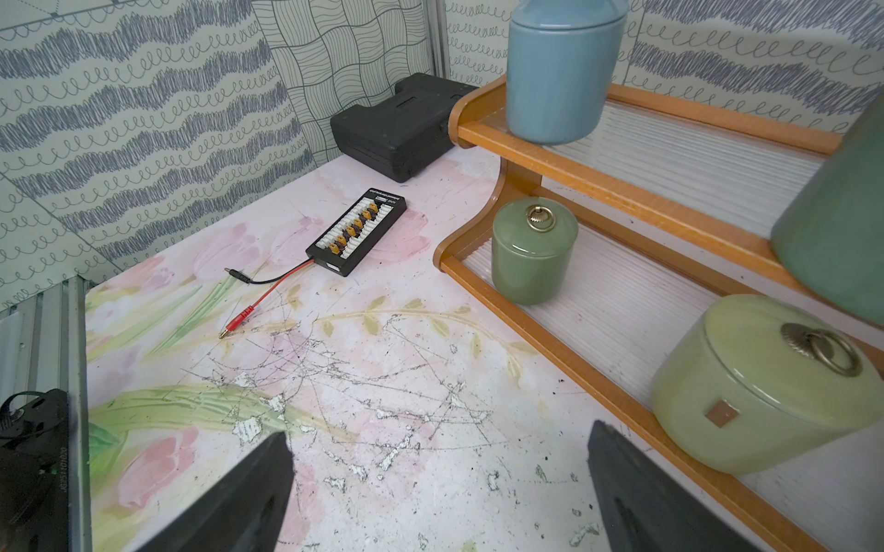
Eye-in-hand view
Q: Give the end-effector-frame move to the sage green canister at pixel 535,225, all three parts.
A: 3 inches to the right, 0 inches up and 8 inches forward, gripper frame.
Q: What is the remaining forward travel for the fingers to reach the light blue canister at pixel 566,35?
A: Roughly 7 inches ahead of the tips.
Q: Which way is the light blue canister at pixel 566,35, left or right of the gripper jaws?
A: The light blue canister at pixel 566,35? right.
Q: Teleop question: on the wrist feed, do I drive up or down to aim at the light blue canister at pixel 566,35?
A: In the picture, up.
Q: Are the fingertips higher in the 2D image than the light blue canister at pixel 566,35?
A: No.
